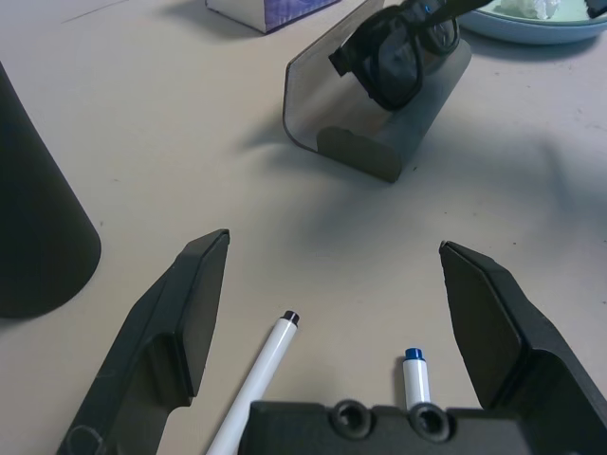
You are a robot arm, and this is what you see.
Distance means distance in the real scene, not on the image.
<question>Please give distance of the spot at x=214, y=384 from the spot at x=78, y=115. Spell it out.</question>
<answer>two hundred forty-five millimetres</answer>
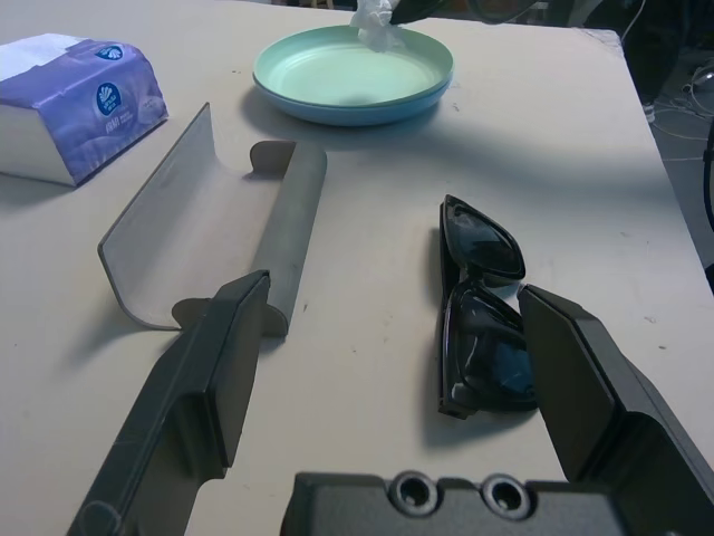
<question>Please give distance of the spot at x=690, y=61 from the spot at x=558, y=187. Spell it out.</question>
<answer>two thousand nine hundred twenty-two millimetres</answer>
